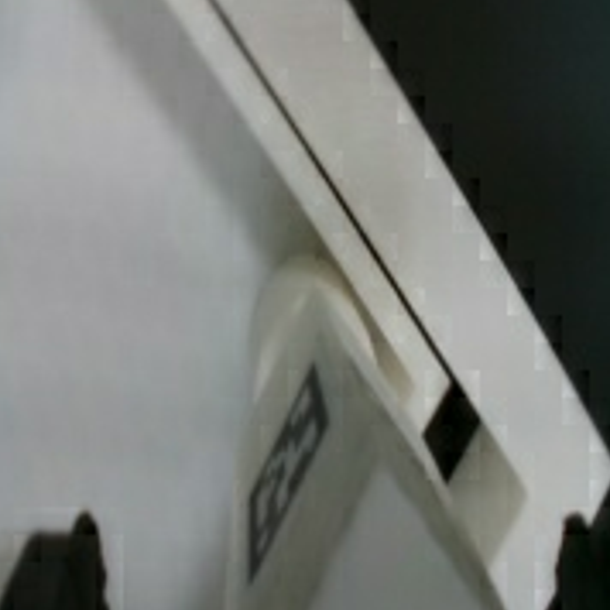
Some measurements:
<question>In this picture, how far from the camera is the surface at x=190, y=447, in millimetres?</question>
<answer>166 mm.</answer>
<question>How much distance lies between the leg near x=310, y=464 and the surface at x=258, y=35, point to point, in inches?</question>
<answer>2.6 in.</answer>
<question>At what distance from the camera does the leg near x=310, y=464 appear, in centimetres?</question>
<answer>8.4 cm.</answer>
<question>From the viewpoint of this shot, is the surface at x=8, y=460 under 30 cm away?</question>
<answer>Yes.</answer>
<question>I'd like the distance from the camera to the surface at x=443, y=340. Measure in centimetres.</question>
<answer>14.4 cm.</answer>
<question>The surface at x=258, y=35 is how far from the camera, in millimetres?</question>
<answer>125 mm.</answer>
